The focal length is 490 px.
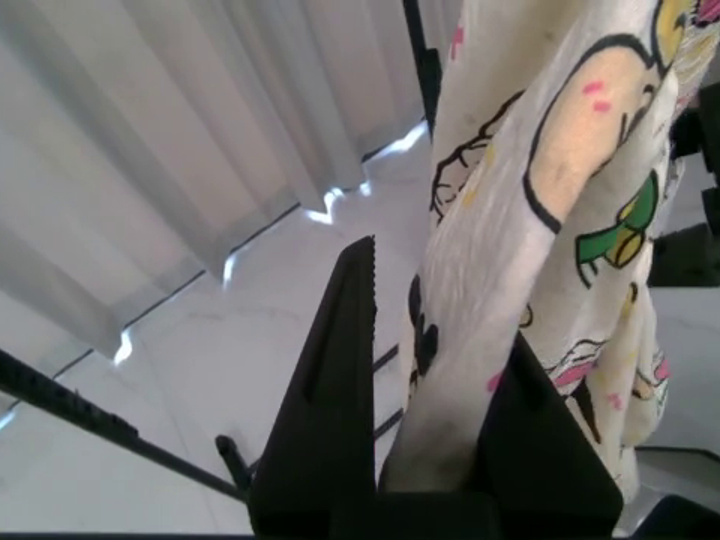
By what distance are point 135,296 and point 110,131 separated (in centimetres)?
53.6

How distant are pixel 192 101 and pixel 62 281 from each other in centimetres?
60.2

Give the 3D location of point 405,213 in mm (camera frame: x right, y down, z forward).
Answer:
(146, -178, 1557)

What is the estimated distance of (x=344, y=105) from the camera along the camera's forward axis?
148.9 centimetres

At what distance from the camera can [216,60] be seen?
3.947ft

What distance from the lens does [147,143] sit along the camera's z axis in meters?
1.225

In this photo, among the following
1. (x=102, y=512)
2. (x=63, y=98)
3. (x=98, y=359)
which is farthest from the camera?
(x=98, y=359)

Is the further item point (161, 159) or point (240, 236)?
point (240, 236)

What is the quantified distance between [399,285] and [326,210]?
15.93 inches

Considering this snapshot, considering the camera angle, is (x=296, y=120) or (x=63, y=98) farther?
(x=296, y=120)

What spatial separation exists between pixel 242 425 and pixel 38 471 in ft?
1.966

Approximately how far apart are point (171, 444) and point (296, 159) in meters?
0.866

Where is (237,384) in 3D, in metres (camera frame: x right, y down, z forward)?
(-0.335, 0.316, 1.339)

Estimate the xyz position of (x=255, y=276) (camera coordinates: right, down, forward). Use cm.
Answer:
(-33.0, 2.2, 155.5)

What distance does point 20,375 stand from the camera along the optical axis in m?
0.602

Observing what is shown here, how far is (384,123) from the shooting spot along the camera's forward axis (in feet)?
5.382

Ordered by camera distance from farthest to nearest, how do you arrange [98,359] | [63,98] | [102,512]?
1. [98,359]
2. [102,512]
3. [63,98]

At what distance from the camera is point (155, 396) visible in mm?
1383

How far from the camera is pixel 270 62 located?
4.180 feet

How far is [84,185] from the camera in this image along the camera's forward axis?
1191mm

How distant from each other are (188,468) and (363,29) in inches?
47.15

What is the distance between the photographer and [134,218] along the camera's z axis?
1.318 metres
